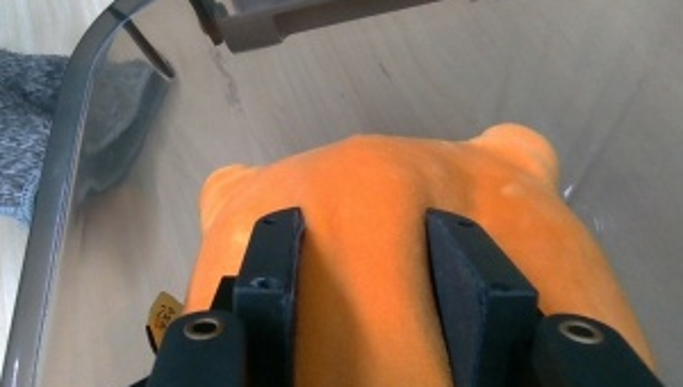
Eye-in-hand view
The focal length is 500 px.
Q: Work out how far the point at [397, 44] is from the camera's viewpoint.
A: 10.8 inches.
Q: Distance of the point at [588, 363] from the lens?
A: 2.4 inches.
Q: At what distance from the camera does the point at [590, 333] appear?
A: 2.7 inches.
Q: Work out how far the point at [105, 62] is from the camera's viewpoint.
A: 5.1 inches.
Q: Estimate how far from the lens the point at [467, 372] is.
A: 3.0 inches.
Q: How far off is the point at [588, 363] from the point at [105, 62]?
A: 5.1 inches.
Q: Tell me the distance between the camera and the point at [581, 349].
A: 2.5 inches.
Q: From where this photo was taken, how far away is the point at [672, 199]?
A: 8.4 inches.
